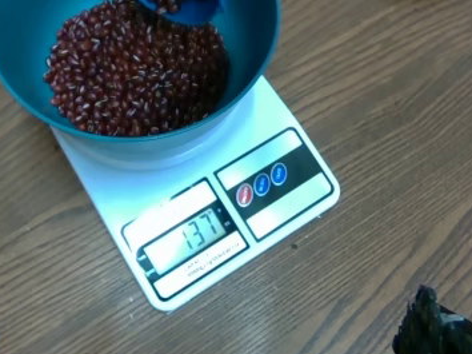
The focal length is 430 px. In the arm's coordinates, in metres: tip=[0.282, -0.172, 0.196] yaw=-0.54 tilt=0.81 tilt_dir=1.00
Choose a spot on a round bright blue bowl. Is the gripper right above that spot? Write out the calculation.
Round bright blue bowl: at (16, 46)
Going straight down, the gripper lands at: (192, 325)
Error right in the picture ~ -0.111 m
Error up in the picture ~ 0.157 m
Picture right, in the arm's axes = (cos(yaw), sin(yaw)) = (cos(-0.54), sin(-0.54)) = (0.858, -0.514)
Picture up, in the arm's axes = (-sin(yaw), cos(yaw)) = (0.514, 0.858)
Move = error right * picture right + error up * picture up = -0.111 * (0.858, -0.514) + 0.157 * (0.514, 0.858) = (-0.015, 0.192) m
Target = tip + move = (0.282, -0.172) + (-0.015, 0.192) = (0.267, 0.020) m
Distance to move = sqrt((-0.015)**2 + 0.192**2) = 0.193 m
Lined up (within 0.02 m)? 0.193 >= 0.02, so no
